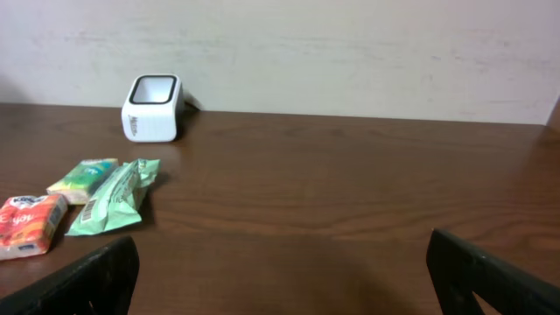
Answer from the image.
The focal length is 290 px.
If the hand sits mid-frame, which side of it, right or left, has less room to spare because of the orange tissue pack? -> left
If the orange tissue pack were pushed to the right in the image, would it end up nearer the photo's centre? -> yes
